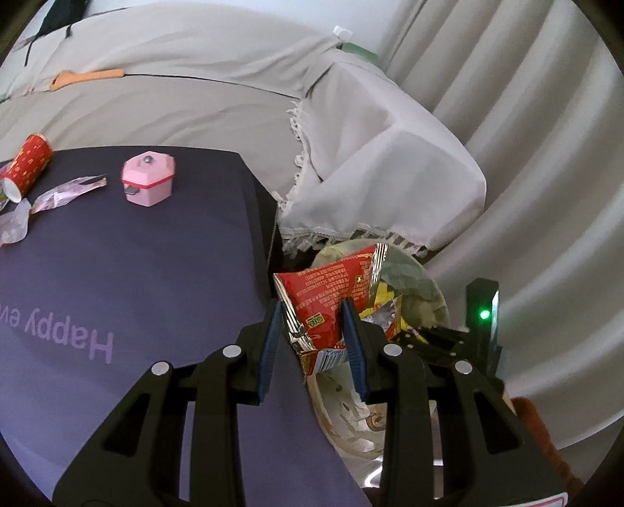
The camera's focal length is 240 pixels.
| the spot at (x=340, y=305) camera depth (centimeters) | 13 |
